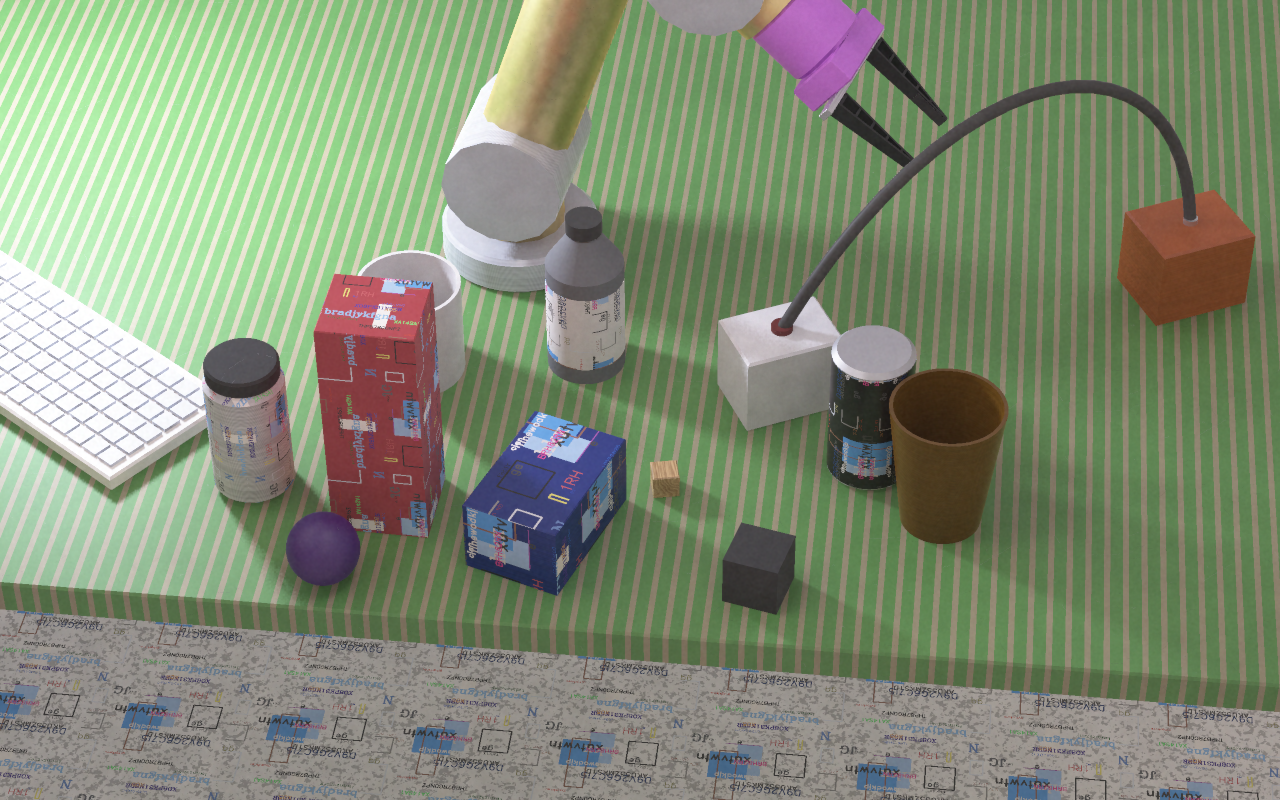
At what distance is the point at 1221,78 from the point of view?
2.872 m

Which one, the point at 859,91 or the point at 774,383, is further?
the point at 859,91

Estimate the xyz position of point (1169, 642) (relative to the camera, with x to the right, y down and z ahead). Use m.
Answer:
(0.398, 0.182, 2.317)

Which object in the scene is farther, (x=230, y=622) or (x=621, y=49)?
(x=621, y=49)

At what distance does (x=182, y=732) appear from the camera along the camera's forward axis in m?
3.517

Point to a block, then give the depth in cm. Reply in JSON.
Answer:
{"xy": [665, 479], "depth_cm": 242.8}

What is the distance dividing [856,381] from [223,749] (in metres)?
1.357

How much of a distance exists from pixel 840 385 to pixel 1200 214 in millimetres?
404

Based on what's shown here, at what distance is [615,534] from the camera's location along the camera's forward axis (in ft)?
7.906

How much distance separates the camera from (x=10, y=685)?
11.728 feet

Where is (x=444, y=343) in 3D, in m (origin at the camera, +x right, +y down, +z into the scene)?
(-0.159, -0.046, 2.510)

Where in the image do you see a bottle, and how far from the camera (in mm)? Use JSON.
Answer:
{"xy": [585, 301], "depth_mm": 2489}

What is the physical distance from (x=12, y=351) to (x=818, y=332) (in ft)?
2.195

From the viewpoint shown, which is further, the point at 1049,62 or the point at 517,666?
the point at 517,666

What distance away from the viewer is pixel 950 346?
8.466 feet

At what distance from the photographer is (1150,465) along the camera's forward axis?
97.12 inches

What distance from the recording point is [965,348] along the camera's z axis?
2.578m

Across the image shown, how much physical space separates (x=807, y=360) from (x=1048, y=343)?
235 mm

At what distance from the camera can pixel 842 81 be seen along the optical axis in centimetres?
245.6
